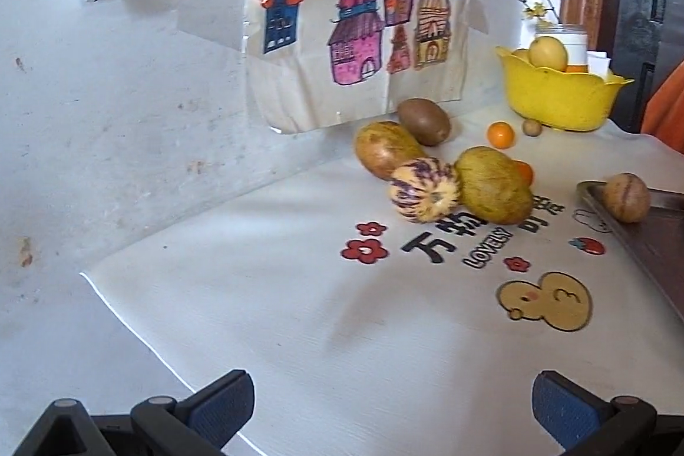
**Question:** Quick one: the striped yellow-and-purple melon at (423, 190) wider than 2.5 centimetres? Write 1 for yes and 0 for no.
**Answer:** 1

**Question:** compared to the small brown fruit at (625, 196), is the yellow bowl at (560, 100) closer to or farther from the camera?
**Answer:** Farther

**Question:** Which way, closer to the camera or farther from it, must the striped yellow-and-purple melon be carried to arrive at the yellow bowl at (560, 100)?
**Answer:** Farther

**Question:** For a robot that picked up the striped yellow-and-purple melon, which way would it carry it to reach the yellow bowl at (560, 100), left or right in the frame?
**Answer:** Right

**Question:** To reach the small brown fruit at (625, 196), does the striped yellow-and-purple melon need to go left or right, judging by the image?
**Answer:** Right

